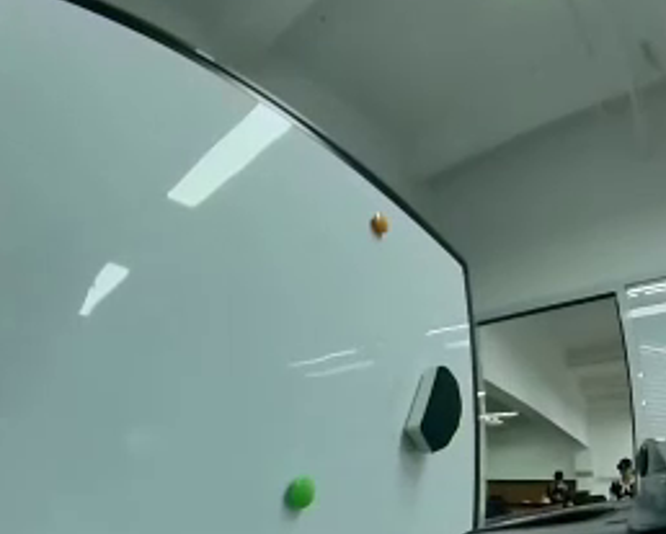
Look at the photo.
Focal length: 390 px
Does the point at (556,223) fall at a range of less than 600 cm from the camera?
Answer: Yes.
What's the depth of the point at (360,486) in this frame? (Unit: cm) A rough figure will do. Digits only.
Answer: 37
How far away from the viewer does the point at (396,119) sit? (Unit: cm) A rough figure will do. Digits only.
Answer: 285
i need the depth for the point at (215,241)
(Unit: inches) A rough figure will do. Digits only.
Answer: 13
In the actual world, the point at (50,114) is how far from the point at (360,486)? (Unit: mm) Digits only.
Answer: 440
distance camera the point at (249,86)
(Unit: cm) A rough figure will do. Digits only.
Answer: 46
